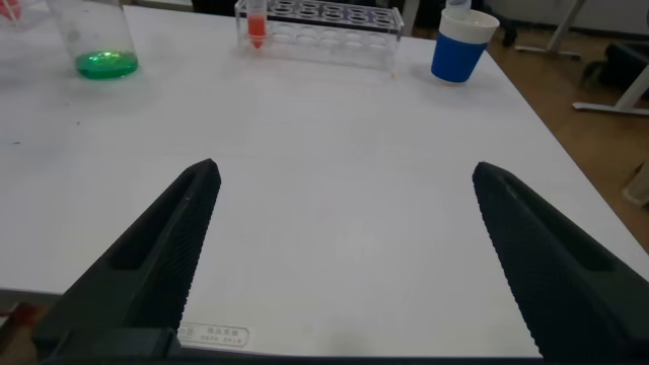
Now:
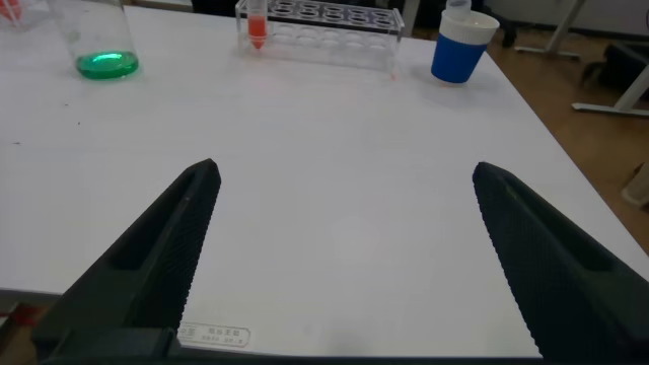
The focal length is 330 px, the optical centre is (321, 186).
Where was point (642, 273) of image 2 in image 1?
[643, 272]
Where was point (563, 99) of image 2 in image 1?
[563, 99]
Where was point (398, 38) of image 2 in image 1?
[397, 37]
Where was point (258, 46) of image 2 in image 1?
[257, 45]
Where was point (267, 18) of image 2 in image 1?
[266, 18]
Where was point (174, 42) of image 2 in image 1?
[174, 41]
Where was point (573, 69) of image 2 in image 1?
[574, 68]
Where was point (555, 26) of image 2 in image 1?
[555, 26]
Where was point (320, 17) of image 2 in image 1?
[320, 16]
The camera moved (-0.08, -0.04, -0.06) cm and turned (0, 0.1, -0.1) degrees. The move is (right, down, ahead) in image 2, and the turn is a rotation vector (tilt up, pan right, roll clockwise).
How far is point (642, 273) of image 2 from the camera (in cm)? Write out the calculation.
Match in image 1: (643, 272)
Lens distortion: small
Corrected for the turn = (643, 272) rotated by (0, -0.1, 0.1) degrees = (642, 272)
Shift in y = 272 - 273 = -1 px, too small to triangulate
Depth ~ 27.8 cm
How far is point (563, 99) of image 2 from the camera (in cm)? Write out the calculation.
Match in image 1: (563, 99)
Lens distortion: small
Corrected for the turn = (563, 99) rotated by (0, -0.1, 0.1) degrees = (562, 100)
Shift in x = 562 - 563 = -1 px, too small to triangulate
Depth ~ 213.3 cm
